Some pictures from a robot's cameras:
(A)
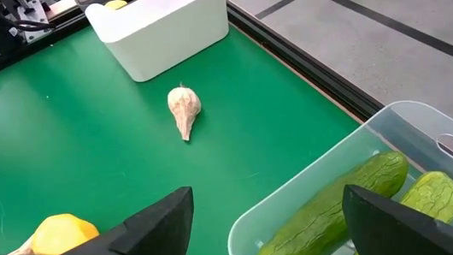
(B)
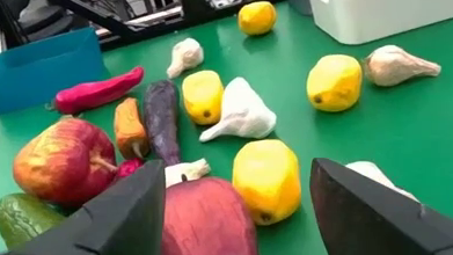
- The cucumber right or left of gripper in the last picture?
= left
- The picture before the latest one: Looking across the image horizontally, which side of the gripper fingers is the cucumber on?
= right
